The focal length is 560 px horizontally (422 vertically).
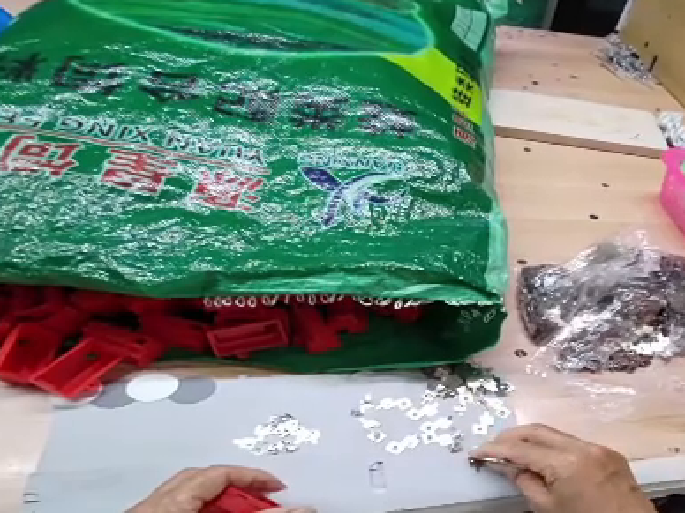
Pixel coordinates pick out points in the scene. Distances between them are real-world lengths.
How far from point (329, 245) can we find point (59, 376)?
0.225 metres

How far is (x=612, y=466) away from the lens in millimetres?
304

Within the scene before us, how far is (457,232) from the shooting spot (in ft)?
1.592

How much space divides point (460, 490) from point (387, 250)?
0.249m

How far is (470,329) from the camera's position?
451 millimetres

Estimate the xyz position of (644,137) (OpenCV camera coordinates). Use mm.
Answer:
(419, -226, 777)

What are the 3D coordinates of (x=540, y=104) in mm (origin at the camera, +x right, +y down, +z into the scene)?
(302, -302, 890)

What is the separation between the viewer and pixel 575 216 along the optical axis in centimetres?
66.3

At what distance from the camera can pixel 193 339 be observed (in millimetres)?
478

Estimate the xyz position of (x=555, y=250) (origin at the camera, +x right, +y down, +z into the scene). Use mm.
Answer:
(231, -15, 599)

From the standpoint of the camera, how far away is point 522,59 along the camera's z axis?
1050 mm

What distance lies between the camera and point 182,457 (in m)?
0.397

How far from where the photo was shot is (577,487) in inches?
11.54

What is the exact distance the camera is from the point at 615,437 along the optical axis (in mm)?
384
